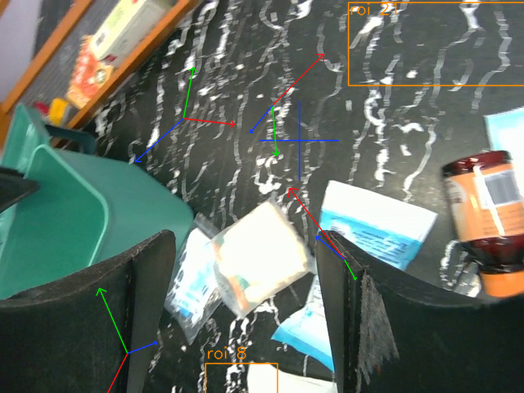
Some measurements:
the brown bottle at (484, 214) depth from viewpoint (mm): 215
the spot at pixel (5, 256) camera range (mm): 386
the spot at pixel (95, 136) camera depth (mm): 503
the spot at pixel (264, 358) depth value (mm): 339
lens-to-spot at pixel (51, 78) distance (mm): 560
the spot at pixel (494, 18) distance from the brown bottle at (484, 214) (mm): 163
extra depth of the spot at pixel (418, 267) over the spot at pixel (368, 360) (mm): 191
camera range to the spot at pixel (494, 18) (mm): 255
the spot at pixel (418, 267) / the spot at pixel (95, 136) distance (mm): 484
